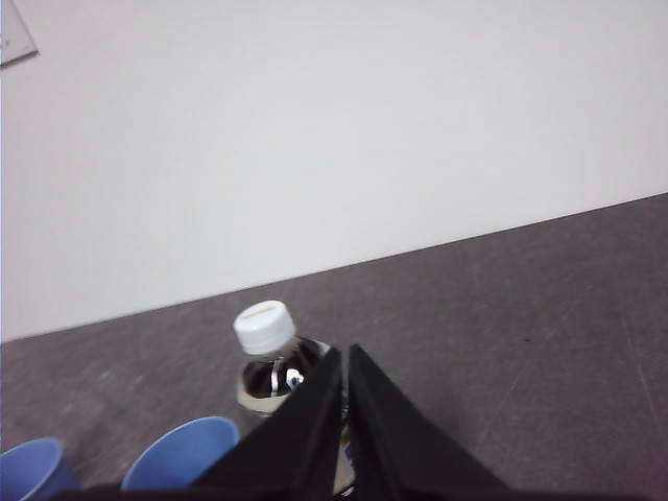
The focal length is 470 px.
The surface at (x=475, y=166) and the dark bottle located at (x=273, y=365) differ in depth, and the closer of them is the dark bottle located at (x=273, y=365).
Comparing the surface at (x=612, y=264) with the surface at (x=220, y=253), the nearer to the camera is the surface at (x=612, y=264).
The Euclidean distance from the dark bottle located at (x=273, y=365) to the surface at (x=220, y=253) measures 579mm.
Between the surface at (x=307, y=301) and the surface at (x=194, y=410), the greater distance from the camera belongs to the surface at (x=307, y=301).
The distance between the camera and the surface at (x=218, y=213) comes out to 778mm.
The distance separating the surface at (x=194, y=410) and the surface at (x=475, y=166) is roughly 508mm.
